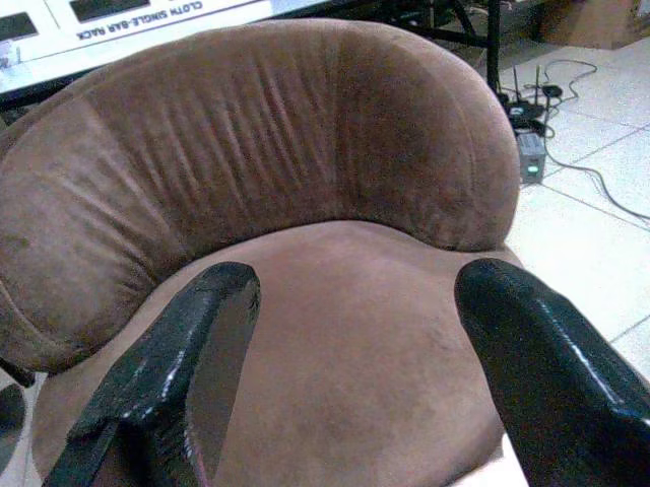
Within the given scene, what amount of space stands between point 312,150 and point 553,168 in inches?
43.66

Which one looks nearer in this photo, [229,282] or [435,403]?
[229,282]

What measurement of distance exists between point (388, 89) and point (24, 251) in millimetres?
607

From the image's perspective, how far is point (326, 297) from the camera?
0.636 meters

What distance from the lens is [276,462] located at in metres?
0.473

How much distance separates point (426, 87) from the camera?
0.647m

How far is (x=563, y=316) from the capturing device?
0.231ft

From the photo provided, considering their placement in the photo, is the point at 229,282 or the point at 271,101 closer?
the point at 229,282

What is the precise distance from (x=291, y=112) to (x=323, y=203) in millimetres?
185

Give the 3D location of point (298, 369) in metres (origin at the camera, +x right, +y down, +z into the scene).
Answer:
(-0.037, 0.166, 0.539)

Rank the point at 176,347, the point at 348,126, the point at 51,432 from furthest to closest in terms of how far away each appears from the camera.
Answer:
the point at 348,126
the point at 51,432
the point at 176,347

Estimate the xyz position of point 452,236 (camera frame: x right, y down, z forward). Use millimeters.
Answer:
(211, -9, 692)

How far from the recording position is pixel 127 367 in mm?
63

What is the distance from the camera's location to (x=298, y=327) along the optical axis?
595 mm

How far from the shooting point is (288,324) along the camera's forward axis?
1.975 ft

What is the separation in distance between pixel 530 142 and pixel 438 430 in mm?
1265

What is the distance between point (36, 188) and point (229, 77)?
367 millimetres

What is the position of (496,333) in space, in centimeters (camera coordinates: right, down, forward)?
(3.6, 1.9, 8.7)

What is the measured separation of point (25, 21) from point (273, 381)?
114.1 centimetres

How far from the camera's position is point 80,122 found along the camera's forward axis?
2.304 feet

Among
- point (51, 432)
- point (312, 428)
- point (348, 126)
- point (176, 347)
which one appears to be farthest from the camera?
point (348, 126)

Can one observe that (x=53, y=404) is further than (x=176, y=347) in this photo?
Yes

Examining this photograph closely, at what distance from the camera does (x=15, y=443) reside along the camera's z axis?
1.046 meters
